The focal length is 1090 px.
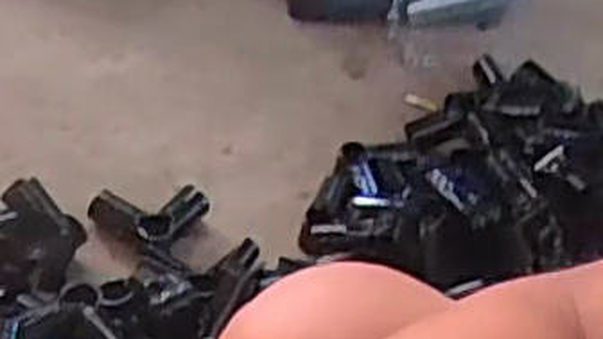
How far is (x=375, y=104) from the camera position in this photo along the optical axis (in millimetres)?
1169

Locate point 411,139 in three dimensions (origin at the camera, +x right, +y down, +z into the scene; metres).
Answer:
(0.108, -0.030, 1.116)

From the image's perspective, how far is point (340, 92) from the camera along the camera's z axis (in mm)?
1172

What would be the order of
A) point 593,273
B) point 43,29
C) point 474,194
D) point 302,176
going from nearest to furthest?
1. point 593,273
2. point 474,194
3. point 302,176
4. point 43,29

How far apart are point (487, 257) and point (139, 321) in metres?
0.331

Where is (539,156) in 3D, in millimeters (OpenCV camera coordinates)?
(218, -11, 1054)

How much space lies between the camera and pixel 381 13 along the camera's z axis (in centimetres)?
130.5

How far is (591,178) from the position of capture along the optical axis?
39.91 inches

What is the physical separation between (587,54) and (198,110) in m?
0.469

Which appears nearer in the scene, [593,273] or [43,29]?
[593,273]

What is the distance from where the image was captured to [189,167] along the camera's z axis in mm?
1086

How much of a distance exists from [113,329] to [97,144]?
0.321 meters

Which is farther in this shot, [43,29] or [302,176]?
[43,29]

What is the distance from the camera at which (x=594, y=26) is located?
1.318m

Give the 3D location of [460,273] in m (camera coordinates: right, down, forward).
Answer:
(0.134, 0.089, 0.955)

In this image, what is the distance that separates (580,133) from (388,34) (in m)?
0.283

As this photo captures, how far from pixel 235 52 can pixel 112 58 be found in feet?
0.456

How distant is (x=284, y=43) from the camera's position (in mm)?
1247

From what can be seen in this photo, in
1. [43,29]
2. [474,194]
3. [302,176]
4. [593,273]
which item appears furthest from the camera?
[43,29]

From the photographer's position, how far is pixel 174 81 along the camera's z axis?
3.631 feet

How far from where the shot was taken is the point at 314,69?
1187 mm

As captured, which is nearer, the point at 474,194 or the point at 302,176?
the point at 474,194

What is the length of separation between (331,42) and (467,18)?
15.2cm
